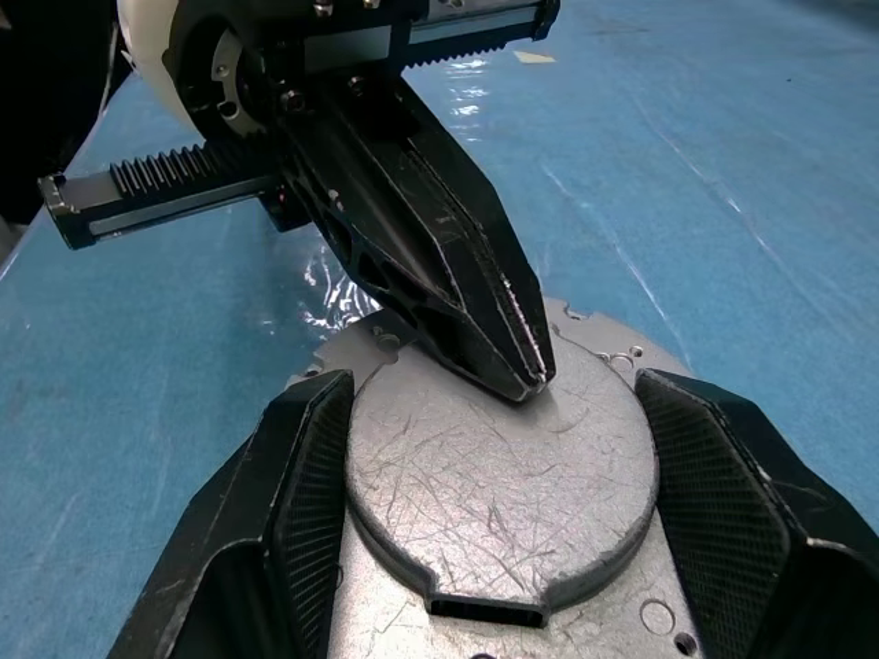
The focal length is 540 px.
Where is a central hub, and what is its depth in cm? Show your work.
Pixel: (501, 508)
Opposite edges: (350, 495), (657, 472)
Span in the image = √((657 - 350)² + (495 - 472)²) = 308 px
Actual span ≈ 4.7 cm
Depth = focal length · actual span / span in the image = 540 · 4.7 / 308 = 8.2 cm
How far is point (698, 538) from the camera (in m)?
0.077
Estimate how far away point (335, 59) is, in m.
0.107
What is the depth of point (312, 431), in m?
0.076
